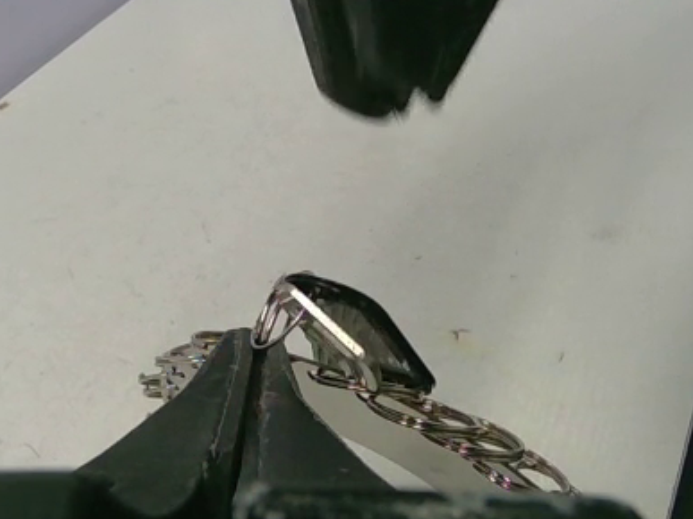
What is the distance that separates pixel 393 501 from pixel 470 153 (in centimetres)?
44.5

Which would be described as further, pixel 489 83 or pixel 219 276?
pixel 489 83

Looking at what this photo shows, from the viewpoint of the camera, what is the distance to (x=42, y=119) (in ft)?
2.192

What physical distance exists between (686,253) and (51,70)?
26.18 inches

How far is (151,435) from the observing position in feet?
0.288

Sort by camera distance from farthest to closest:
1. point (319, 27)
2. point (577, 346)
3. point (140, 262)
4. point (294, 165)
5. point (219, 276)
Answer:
point (294, 165)
point (140, 262)
point (219, 276)
point (577, 346)
point (319, 27)

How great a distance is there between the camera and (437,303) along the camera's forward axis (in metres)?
0.374

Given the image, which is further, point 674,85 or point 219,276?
point 674,85

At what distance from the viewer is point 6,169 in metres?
0.608

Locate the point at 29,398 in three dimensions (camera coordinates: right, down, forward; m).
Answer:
(-0.182, 0.080, 0.388)

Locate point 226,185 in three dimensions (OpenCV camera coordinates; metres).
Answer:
(-0.087, -0.053, 0.504)

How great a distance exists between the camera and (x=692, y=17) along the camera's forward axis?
52.4 centimetres

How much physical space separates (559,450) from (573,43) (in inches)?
13.45

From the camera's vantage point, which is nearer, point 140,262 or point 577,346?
point 577,346

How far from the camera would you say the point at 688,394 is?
0.308m

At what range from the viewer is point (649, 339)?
33.1cm

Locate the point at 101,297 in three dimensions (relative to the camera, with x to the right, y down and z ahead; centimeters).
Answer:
(-15.8, 2.5, 44.1)

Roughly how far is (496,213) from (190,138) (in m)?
0.270

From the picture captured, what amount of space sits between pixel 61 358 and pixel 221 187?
0.168 meters

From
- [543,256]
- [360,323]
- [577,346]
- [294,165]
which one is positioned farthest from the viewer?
[294,165]

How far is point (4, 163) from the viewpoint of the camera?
24.21 inches

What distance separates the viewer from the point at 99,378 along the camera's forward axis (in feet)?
1.272
